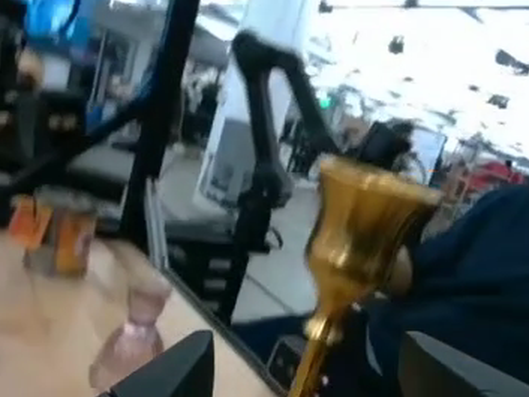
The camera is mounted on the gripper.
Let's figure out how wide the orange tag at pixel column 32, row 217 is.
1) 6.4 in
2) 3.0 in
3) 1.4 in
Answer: 3)
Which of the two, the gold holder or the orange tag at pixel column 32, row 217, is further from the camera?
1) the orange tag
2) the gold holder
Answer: 1)
